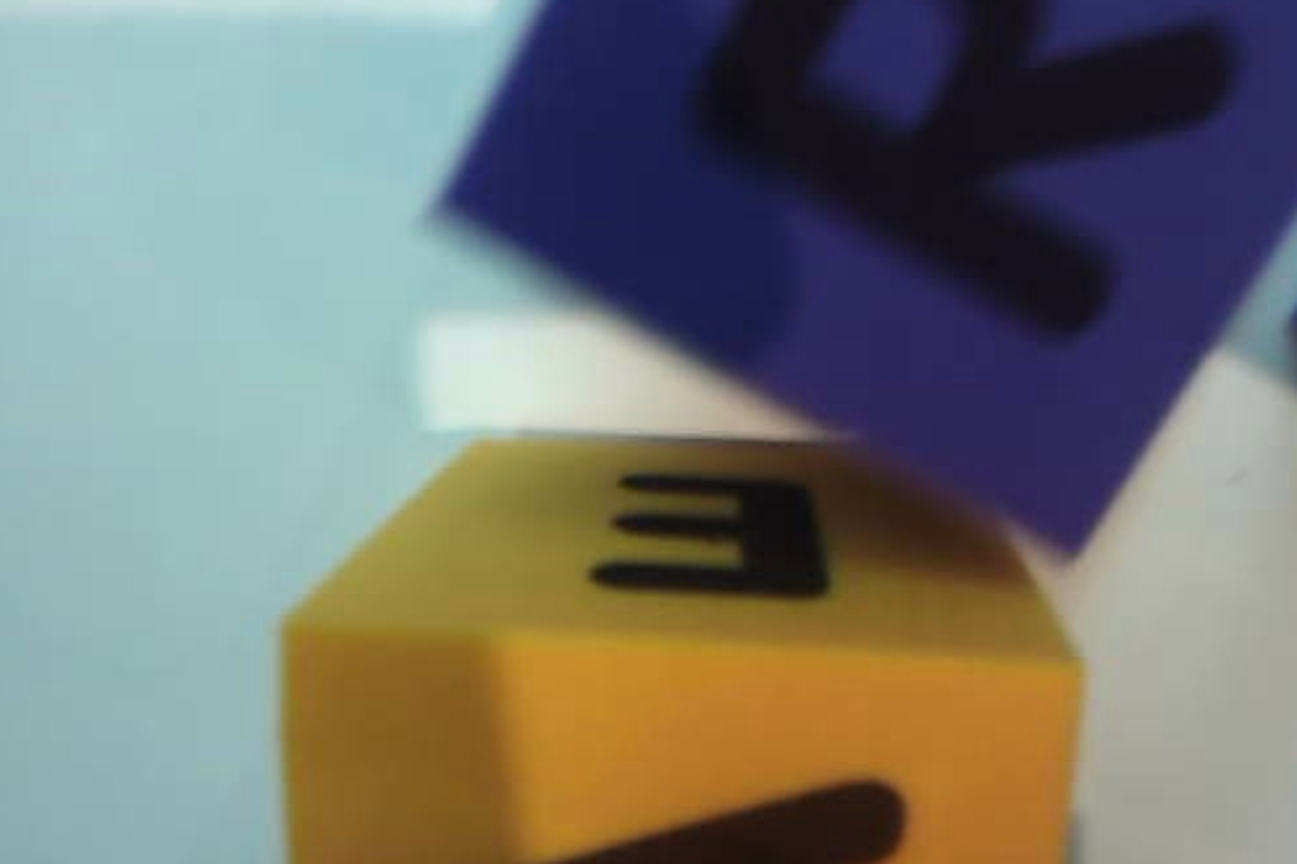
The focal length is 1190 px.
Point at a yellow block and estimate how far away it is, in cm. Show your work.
Position in the image: (683, 736)
Endpoints: (287, 757), (1072, 757)
Span in pixels = 1072 − 287 = 785 px
Actual span ≈ 4.6 cm
Depth = focal length × actual span ÷ span in pixels = 1190 × 4.6 ÷ 785 = 7.0 cm
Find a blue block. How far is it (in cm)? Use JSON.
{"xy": [938, 119], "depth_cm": 7.1}
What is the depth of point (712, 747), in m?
0.070
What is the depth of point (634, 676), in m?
0.069
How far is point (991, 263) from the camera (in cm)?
7.4
